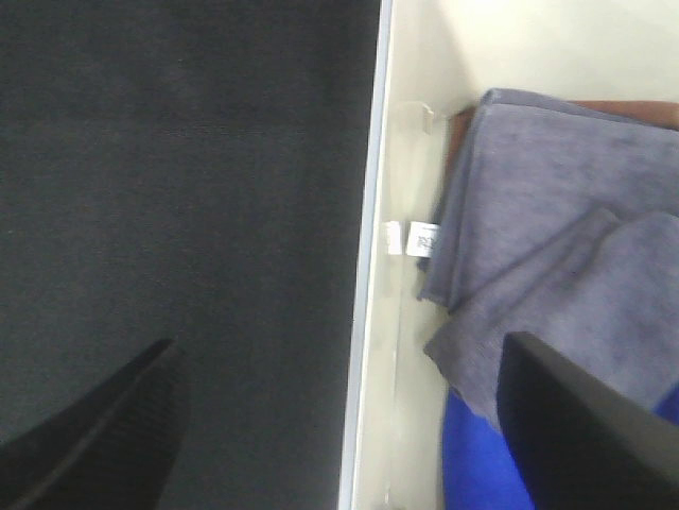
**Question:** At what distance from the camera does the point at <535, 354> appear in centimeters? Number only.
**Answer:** 10.1

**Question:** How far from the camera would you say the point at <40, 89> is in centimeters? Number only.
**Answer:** 47.6

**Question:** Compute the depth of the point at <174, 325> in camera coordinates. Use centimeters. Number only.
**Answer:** 42.0

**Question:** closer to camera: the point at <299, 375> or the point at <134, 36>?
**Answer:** point at <299, 375>

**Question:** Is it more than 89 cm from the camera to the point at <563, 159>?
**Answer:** no

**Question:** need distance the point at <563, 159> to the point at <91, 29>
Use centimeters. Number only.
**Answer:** 41.9

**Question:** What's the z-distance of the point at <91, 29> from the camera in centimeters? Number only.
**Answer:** 48.3

